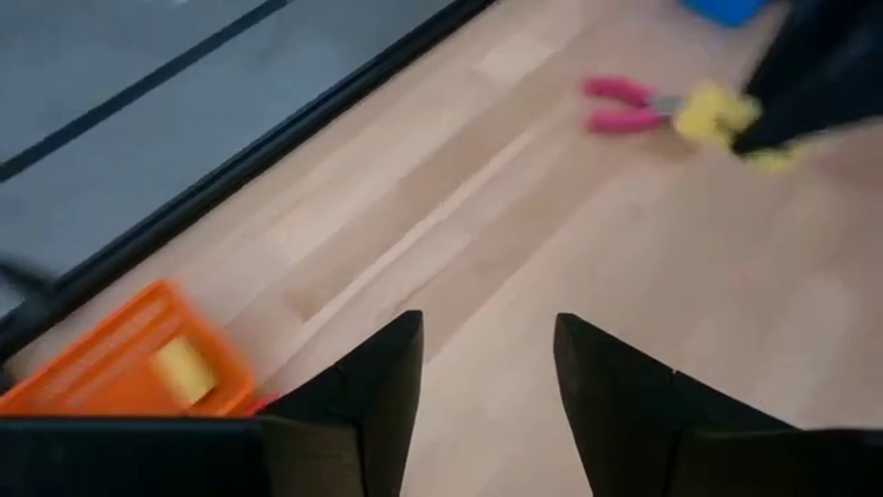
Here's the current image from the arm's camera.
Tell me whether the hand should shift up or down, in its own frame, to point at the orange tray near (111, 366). down
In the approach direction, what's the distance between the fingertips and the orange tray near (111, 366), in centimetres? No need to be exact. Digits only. 19
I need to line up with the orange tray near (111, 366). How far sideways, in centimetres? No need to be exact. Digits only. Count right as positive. -26
